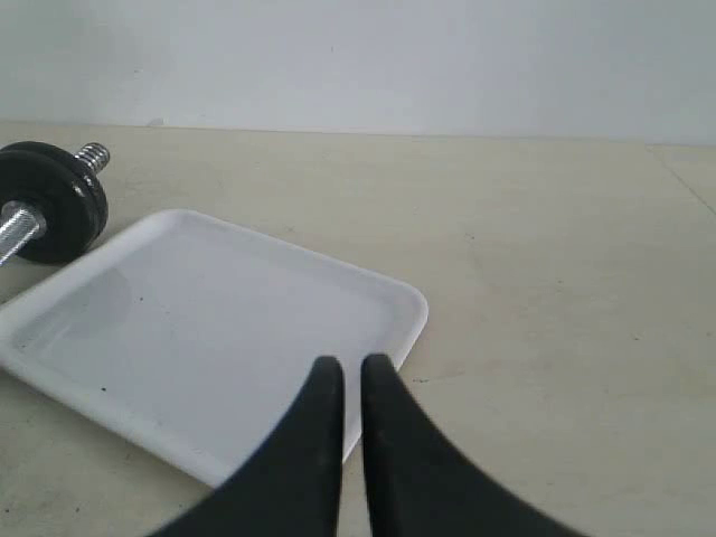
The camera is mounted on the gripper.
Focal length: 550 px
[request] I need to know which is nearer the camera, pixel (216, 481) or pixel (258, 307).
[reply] pixel (216, 481)
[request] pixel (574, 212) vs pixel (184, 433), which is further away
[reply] pixel (574, 212)
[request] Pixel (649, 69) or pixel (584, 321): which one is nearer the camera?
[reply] pixel (584, 321)
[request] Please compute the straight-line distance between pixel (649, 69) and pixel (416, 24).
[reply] roughly 26.2 cm
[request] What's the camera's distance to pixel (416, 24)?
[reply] roughly 58.6 cm
